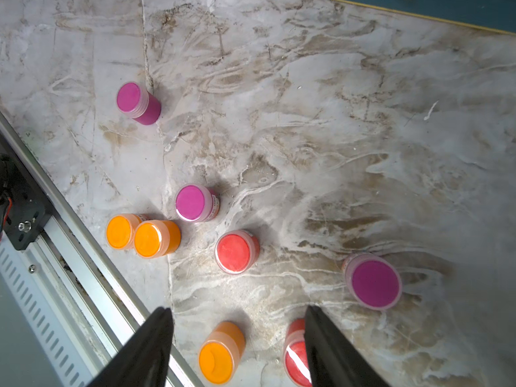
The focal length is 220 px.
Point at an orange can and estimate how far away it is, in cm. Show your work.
Position in the image: (222, 350)
Edge pixels: (203, 343), (239, 361)
Size in pixels = sqrt((239 - 203)^2 + (361 - 343)^2) = 40 px
Physical size ≈ 3.2 cm
Distance from the camera = focal length * physical size / size in pixels = 220 * 3.2 / 40 = 17.6 cm
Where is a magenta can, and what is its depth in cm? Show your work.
Position in the image: (138, 104)
Edge pixels: (127, 116), (148, 92)
Size in pixels = sqrt((148 - 127)^2 + (116 - 92)^2) = 32 px
Physical size ≈ 3.2 cm
Distance from the camera = focal length * physical size / size in pixels = 220 * 3.2 / 32 = 22.0 cm
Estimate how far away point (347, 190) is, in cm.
19.7
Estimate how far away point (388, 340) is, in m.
0.177
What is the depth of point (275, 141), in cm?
21.9
